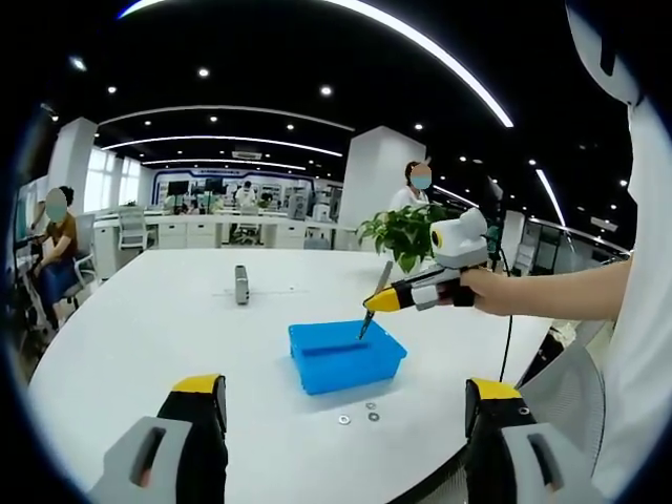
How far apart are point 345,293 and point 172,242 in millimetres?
2432

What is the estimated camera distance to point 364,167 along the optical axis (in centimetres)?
320.6

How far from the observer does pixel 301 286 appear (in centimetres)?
68.1

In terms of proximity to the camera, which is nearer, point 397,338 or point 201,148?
point 397,338

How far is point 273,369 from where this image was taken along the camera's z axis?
1.024ft

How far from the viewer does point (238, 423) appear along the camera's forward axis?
0.197 m

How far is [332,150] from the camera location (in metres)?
4.597

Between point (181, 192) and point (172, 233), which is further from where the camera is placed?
point (181, 192)

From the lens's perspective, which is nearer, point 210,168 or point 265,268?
point 265,268

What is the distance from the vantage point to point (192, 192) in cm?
440.7

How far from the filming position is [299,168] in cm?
500.4

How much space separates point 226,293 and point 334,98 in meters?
3.167

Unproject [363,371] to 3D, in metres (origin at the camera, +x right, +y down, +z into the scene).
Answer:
(0.022, 0.143, 0.295)

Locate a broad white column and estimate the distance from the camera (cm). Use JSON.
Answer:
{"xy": [368, 179], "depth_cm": 314.4}

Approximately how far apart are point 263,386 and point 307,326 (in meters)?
0.128

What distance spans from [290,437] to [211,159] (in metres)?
6.175

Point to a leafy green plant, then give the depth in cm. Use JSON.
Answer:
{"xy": [404, 234], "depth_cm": 77.7}

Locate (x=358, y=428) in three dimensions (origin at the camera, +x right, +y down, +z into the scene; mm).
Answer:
(12, 197, 227)

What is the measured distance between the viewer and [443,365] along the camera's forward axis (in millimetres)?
373
